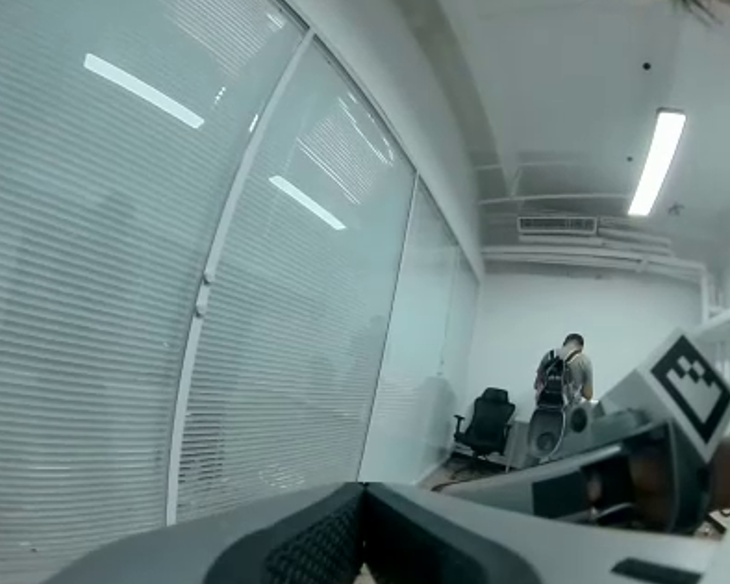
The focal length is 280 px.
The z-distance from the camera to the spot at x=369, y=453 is 157.6cm.
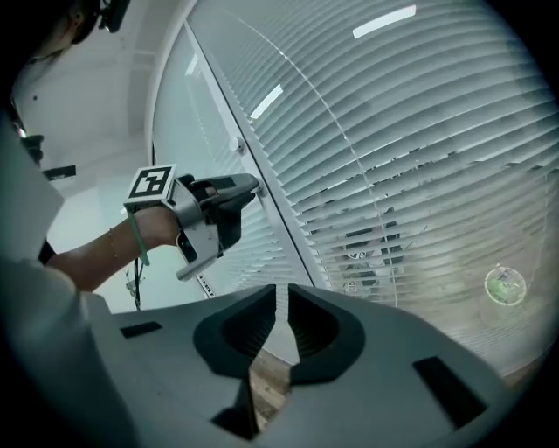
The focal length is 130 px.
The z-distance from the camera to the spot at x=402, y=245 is 15.7cm.
